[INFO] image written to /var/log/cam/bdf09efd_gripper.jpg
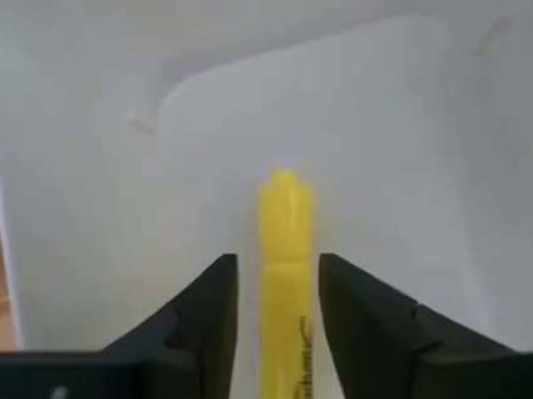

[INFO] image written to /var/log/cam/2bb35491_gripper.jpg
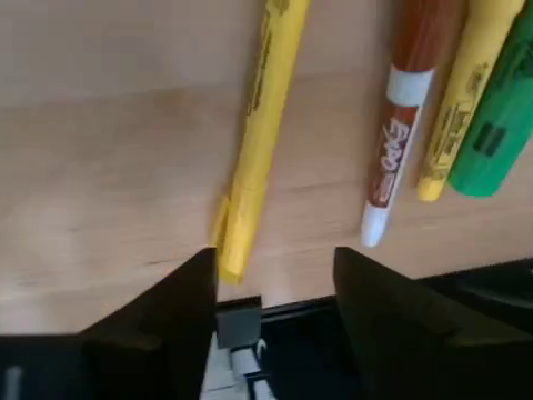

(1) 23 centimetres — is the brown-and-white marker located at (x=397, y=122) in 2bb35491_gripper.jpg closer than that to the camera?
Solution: yes
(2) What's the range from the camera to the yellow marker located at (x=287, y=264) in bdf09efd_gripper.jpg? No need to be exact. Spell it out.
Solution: twelve centimetres
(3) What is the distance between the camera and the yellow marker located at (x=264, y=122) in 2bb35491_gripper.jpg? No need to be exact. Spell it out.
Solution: eleven centimetres
